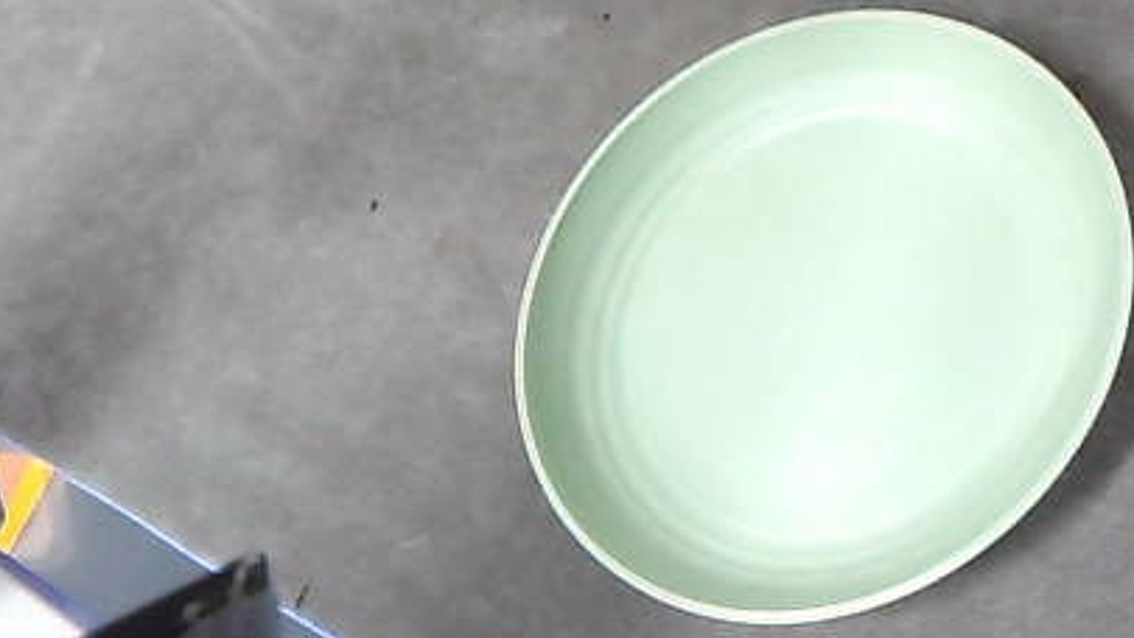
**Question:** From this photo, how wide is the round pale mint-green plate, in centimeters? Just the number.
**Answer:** 19.5

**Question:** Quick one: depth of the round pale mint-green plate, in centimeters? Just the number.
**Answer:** 42.8

